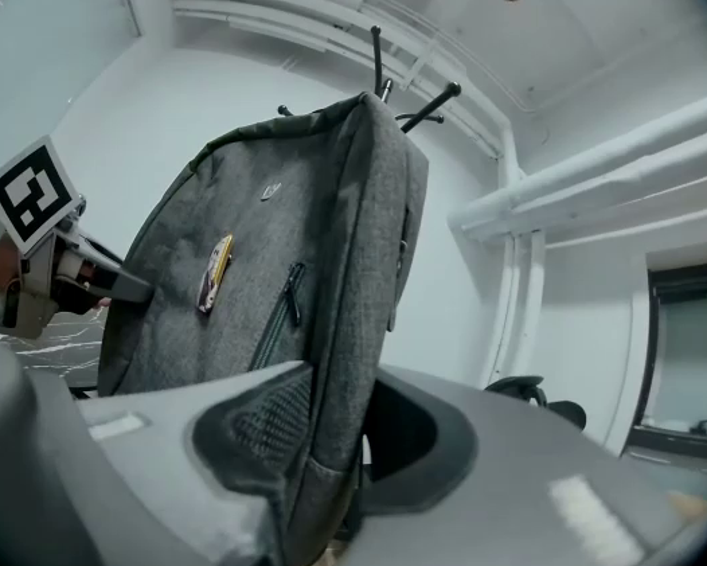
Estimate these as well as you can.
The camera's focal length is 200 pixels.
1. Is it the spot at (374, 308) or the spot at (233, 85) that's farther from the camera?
the spot at (233, 85)
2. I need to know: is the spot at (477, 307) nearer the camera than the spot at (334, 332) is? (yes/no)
no
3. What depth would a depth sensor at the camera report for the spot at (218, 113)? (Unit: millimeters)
828 millimeters
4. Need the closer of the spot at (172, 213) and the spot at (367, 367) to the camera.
the spot at (367, 367)
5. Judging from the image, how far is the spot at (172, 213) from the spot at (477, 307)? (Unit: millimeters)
1817 millimeters
